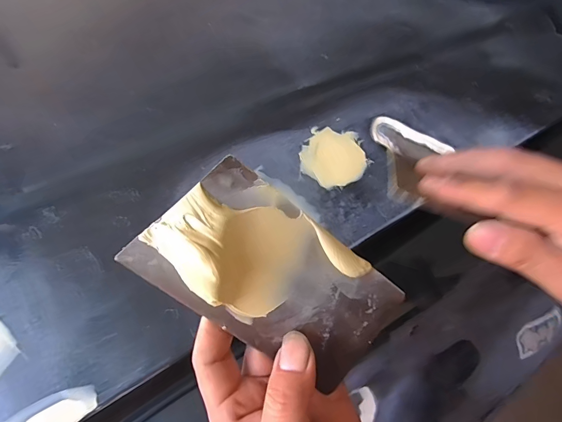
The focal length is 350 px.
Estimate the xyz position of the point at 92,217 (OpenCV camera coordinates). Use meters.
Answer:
(-0.192, 0.007, 0.352)

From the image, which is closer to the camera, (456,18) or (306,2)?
(456,18)

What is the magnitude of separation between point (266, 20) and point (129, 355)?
1.738ft

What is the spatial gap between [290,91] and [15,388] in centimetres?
40.6

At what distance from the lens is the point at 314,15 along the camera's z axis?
0.577 metres

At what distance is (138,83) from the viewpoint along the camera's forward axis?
47.4 centimetres

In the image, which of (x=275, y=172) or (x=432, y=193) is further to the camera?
(x=275, y=172)

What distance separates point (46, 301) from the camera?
30.5 centimetres

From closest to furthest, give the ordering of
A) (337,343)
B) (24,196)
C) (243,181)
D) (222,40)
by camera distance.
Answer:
(243,181) → (337,343) → (24,196) → (222,40)

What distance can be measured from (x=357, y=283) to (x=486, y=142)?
0.295 metres

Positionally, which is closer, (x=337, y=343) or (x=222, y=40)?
(x=337, y=343)

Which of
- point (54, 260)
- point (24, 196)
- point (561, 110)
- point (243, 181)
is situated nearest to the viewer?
point (243, 181)

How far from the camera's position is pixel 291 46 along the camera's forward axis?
0.511 meters

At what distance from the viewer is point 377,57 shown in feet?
1.601

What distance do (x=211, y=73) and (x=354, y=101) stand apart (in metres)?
0.196

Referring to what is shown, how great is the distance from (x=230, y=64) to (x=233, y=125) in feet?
0.392

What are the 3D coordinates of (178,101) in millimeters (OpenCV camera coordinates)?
(-132, -141, 445)

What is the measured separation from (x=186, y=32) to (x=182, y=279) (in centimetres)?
51.6

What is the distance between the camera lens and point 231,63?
482mm

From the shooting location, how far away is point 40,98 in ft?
1.581

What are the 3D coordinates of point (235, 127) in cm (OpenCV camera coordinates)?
(-5.4, -9.8, 41.2)

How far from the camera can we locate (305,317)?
0.191m

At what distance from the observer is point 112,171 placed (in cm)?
38.4
